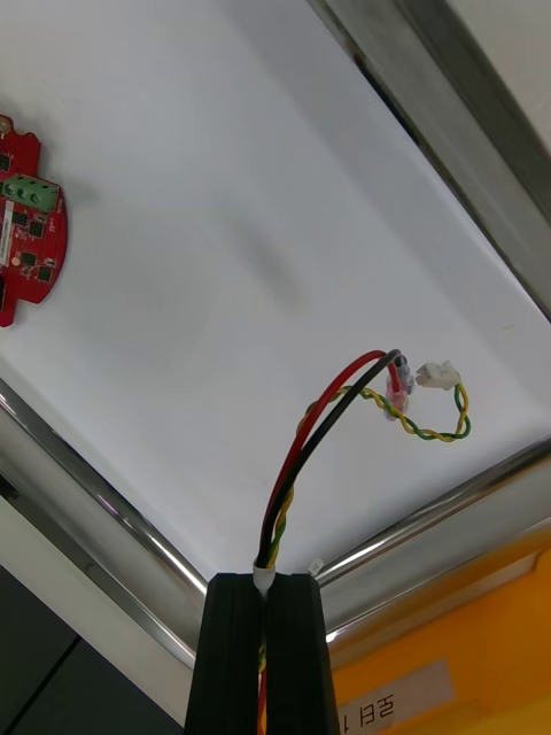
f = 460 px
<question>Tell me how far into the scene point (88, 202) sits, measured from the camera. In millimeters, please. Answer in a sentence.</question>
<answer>The distance from the camera to point (88, 202) is 192 mm.</answer>
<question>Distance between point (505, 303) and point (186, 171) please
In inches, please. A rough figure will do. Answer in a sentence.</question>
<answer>Point (505, 303) and point (186, 171) are 6 in apart.</answer>
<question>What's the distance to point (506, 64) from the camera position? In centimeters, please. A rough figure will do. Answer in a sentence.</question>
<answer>The camera is separated from point (506, 64) by 16 cm.</answer>
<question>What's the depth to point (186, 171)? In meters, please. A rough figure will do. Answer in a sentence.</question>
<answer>The z-distance from the camera to point (186, 171) is 0.18 m.</answer>
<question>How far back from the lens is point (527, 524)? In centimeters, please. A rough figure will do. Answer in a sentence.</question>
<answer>In camera coordinates, point (527, 524) has a depth of 19 cm.</answer>
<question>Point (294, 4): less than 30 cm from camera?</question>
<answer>Yes</answer>
